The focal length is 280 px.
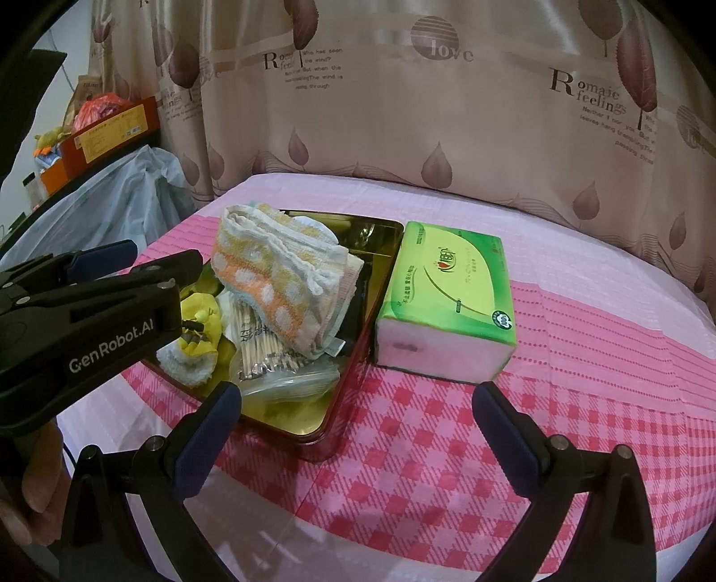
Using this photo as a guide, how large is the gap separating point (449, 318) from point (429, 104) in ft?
1.237

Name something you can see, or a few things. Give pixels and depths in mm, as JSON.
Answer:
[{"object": "tin", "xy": [376, 237], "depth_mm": 298}, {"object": "tissue pack", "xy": [448, 278], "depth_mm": 188}, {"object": "cloth", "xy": [582, 358], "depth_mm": 200}]

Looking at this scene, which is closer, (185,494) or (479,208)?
(185,494)

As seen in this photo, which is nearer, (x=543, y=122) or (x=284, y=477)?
(x=284, y=477)

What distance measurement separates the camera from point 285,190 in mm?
480

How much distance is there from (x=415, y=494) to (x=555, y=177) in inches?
18.75

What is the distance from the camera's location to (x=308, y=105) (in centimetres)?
41.4

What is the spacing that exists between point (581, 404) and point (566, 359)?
5.0cm

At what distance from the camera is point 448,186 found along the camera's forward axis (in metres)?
0.424

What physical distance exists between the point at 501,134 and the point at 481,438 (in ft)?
1.384

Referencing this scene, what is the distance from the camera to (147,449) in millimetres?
52

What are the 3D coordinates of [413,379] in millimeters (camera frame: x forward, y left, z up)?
(204, -44, -59)

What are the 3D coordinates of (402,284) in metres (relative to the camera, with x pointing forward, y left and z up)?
(0.187, -0.032, 0.013)

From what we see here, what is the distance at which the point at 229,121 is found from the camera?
457 mm

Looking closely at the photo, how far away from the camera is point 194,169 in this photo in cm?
53.3

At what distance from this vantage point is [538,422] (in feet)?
0.543

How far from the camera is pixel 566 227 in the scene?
0.374m

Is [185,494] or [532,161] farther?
[532,161]
